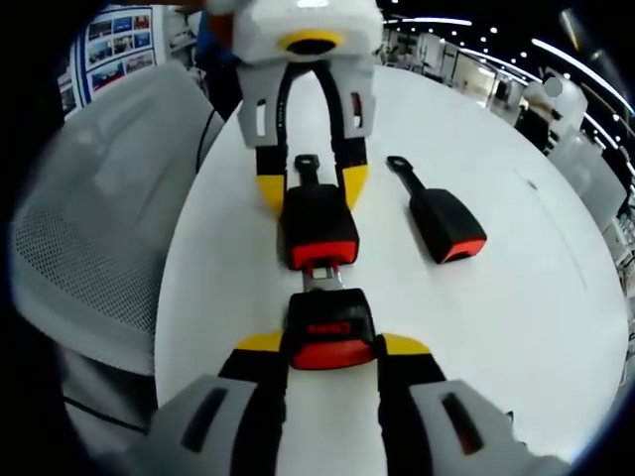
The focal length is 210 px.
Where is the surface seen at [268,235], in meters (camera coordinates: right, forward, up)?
(-0.047, 0.174, 0.005)

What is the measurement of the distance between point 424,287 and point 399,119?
357 mm

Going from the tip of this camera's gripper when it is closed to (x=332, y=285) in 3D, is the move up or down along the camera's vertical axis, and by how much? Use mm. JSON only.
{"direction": "up", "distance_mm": 33}

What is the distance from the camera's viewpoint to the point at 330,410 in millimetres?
98

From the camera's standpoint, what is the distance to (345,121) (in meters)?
0.130

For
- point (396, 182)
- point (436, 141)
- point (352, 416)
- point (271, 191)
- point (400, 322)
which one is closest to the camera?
point (352, 416)

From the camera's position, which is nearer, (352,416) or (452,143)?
(352,416)

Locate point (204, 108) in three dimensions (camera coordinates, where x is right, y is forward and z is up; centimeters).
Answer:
(-22.8, 29.3, 25.5)

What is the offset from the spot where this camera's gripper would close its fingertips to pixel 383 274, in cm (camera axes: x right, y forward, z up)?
(4.1, 2.9, 3.7)

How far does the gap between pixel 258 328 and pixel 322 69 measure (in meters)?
0.186

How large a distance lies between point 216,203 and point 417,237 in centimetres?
20.1

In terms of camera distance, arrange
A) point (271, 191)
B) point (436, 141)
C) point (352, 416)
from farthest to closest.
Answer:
point (436, 141), point (271, 191), point (352, 416)

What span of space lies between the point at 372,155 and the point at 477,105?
107.4cm

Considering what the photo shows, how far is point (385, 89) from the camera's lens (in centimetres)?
53.5

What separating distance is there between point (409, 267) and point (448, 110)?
0.633 m

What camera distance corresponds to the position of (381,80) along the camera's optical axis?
0.646 meters

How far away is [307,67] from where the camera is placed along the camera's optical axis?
0.116 m

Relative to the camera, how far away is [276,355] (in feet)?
0.259

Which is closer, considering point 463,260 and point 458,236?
point 458,236

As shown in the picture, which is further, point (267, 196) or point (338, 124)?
point (267, 196)

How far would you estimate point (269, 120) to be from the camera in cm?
12.3

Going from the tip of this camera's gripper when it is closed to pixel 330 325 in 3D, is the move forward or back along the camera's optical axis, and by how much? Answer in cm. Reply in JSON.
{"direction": "back", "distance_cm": 1.8}

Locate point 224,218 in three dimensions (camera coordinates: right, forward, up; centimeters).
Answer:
(-9.6, 18.5, 2.2)

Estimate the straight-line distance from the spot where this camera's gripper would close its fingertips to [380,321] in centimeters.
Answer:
3.6

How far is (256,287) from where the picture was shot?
5.77 inches

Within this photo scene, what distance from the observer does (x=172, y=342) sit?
0.114 metres

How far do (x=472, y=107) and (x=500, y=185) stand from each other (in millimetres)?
760
